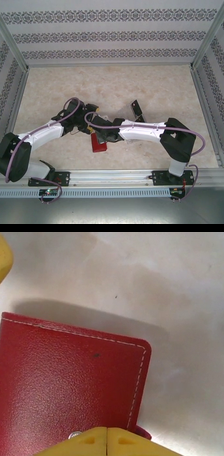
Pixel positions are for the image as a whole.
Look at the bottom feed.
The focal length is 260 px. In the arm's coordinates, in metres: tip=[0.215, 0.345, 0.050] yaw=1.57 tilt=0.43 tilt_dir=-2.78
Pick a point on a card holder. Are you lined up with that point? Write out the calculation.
Card holder: at (68, 381)
Spot straight below the gripper: (115, 419)
Error right in the picture ≈ -0.022 m
Error up in the picture ≈ 0.017 m
Picture right, in the arm's axes = (cos(yaw), sin(yaw)) = (cos(1.57), sin(1.57)) = (0.001, 1.000)
Picture up, in the arm's axes = (-sin(yaw), cos(yaw)) = (-1.000, 0.001)
Move = error right · picture right + error up · picture up = -0.022 · (0.001, 1.000) + 0.017 · (-1.000, 0.001) = (-0.017, -0.022) m
New position = tip + move = (0.215, 0.345) + (-0.017, -0.022) = (0.198, 0.323) m
Length of the move = √((-0.017)² + (-0.022)²) = 0.028 m
Lined up (within 0.02 m)? 0.028 ≥ 0.02, so no
